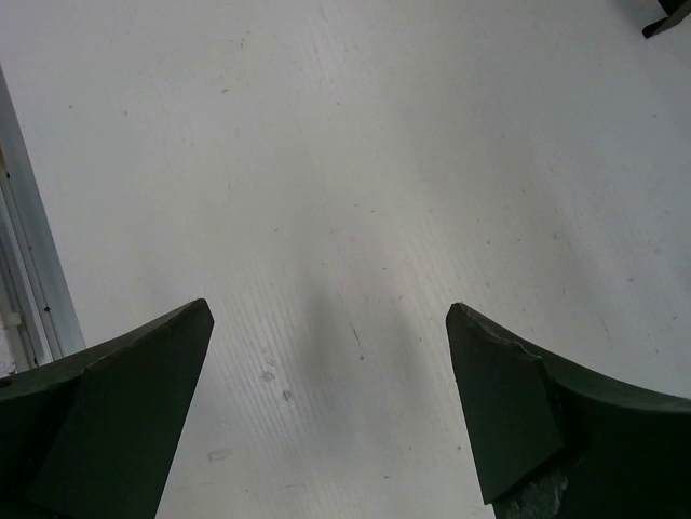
Could you estimate how far pixel (557,197) is from the camera? No need to be exact. Write numbers in words.
Answer: Ten inches
Let me know the depth of pixel (397,62). No need to be exact. Write numbers in words.
Answer: Ten inches
Determine whether pixel (482,396) is positioned farther from the camera than pixel (255,76).
Answer: No
How much distance separates the camera from pixel (144,284)? No need to be exact. Write numbers in words.
Answer: Ten inches
need distance pixel (144,284) to pixel (557,197)
No need to be exact. Write numbers in words.
Answer: Ten inches
distance camera pixel (116,302)
No need to be exact. Write numbers in words.
Answer: Ten inches
Is pixel (243,375) nearer than 4 inches to the camera or not?
Answer: No
